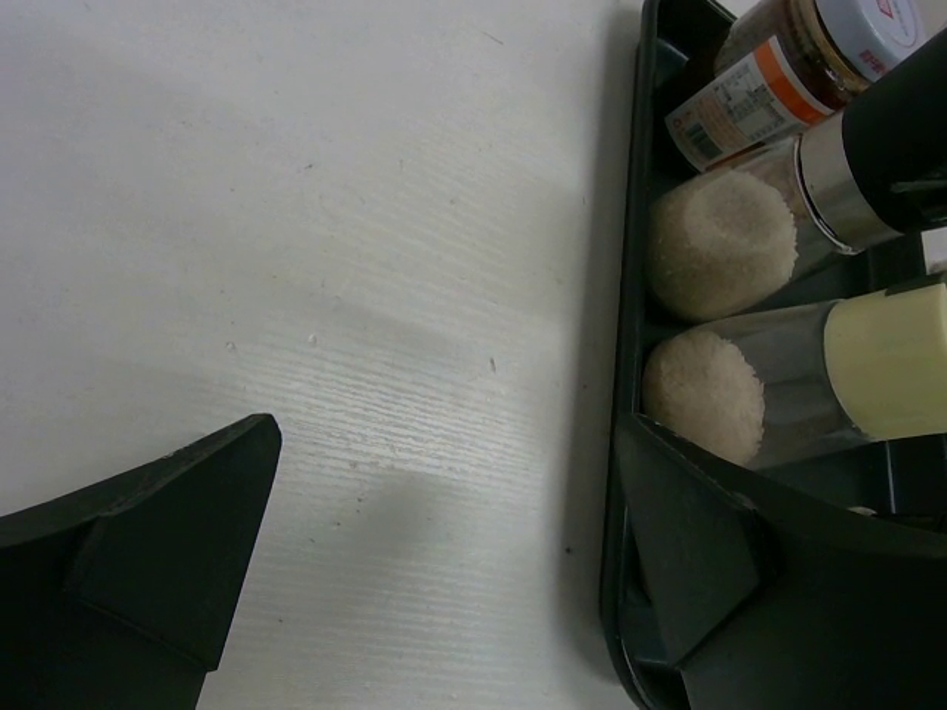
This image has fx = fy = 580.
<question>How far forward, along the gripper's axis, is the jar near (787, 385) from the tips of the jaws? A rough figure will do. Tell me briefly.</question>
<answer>Estimated 4 cm.</answer>
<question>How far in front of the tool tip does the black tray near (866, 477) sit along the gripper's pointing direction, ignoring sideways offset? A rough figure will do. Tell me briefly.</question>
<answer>Around 7 cm to go.</answer>
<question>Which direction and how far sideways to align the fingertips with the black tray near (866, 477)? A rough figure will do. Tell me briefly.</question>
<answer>Estimate: 23 cm right.</answer>
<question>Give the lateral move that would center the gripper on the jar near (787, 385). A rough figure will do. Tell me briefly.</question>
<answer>Just about 12 cm right.</answer>
